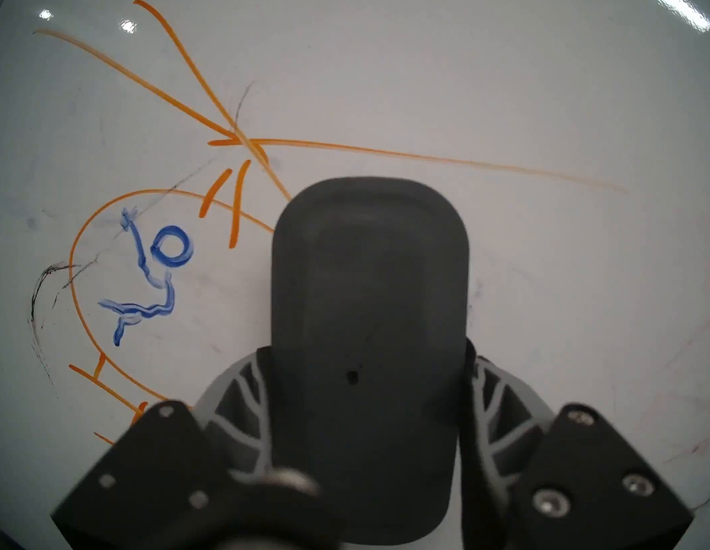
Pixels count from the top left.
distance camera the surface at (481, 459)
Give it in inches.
Measured from the camera, the surface at (481, 459) is 2.6in away.

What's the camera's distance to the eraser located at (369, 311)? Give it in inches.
Relative to the camera, the eraser located at (369, 311) sits at a depth of 3.7in.

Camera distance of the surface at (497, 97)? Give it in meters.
The distance from the camera to the surface at (497, 97) is 0.103m.

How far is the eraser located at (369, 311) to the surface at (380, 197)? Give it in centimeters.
Measured in 3D, the distance from the eraser located at (369, 311) to the surface at (380, 197) is 3.2cm.

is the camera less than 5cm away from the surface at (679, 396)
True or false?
false

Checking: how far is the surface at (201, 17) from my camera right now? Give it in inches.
The depth of the surface at (201, 17) is 4.5in.

